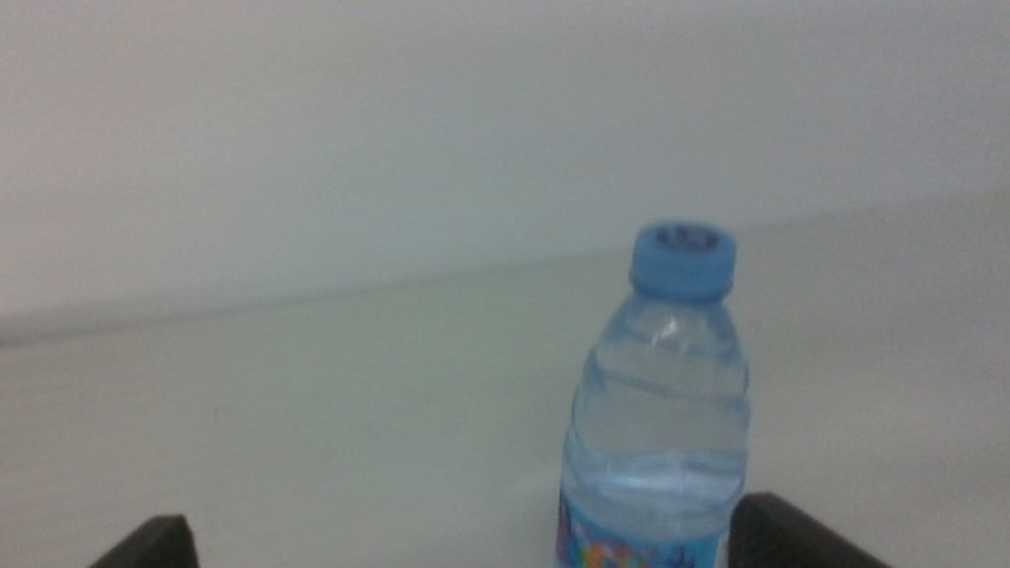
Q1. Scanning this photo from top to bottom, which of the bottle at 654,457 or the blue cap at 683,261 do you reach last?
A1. the bottle

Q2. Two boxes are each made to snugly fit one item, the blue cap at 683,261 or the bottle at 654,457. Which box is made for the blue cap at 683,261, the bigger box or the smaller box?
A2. the smaller box

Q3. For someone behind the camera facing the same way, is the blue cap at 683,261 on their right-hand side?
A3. yes

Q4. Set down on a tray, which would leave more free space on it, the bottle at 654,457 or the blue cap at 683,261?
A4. the blue cap

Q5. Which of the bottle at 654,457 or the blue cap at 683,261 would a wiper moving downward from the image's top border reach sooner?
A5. the blue cap

